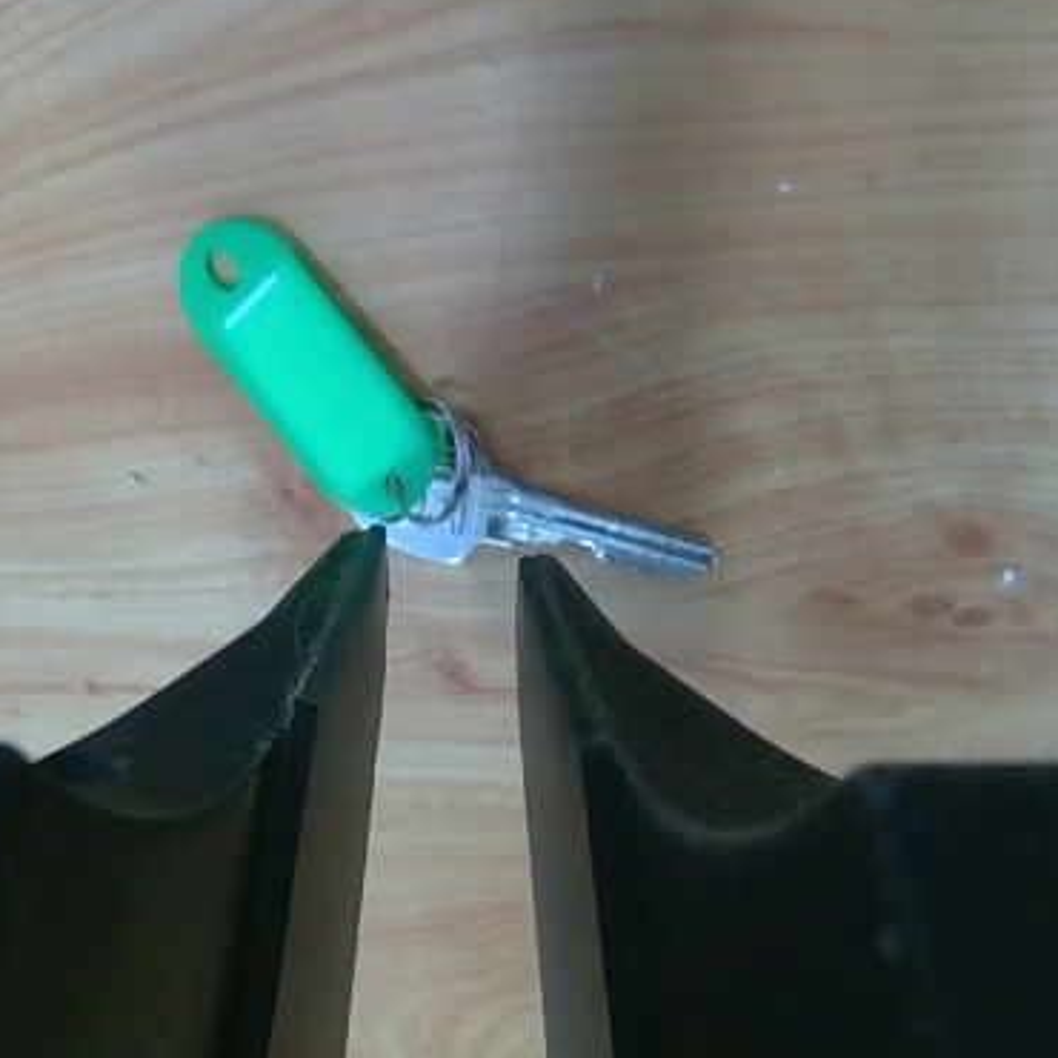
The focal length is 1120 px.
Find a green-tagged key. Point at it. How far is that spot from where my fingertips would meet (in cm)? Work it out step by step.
Where the fingertips would meet: at (444, 569), depth ≈ 14.9 cm
Green-tagged key: at (270, 321), depth ≈ 15.7 cm
Ahead = object depth − fingertip depth = 15.7 − 14.9 = 0.8 cm
Right of the fingertips ≈ -2.4 cm
Down from the fingertips ≈ -3.4 cm
Distance = √(ahead² + right² + down²) = √(0.8² + (-2.4)² + (-3.4)²) = 4.2 cm
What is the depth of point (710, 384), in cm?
14.2
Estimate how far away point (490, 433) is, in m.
0.156
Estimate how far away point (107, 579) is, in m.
0.196
